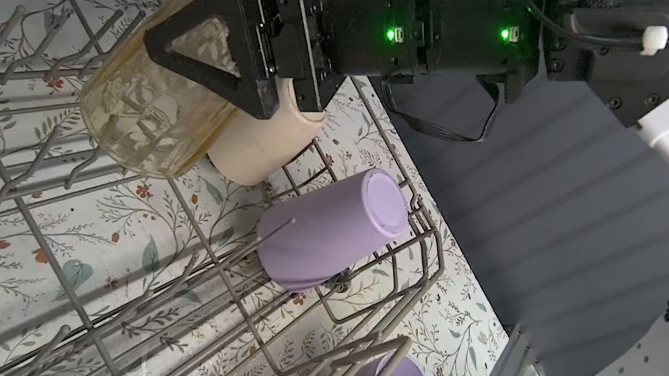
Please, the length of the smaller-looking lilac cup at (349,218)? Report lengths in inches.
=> about 5.7 inches
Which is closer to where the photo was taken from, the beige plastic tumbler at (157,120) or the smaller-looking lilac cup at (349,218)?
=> the beige plastic tumbler
